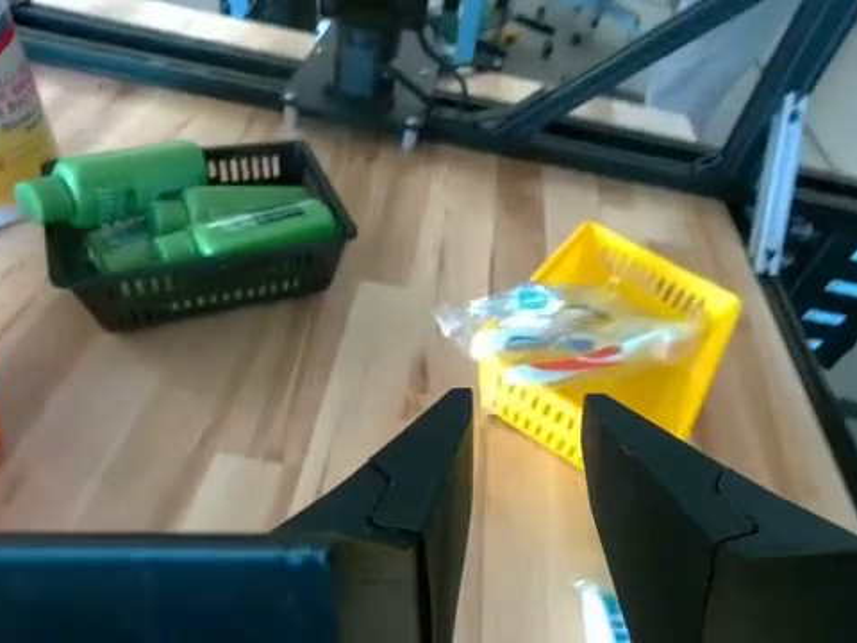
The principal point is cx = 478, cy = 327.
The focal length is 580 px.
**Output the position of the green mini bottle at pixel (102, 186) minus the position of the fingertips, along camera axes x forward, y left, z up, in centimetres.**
[19.6, 21.0, 9.3]

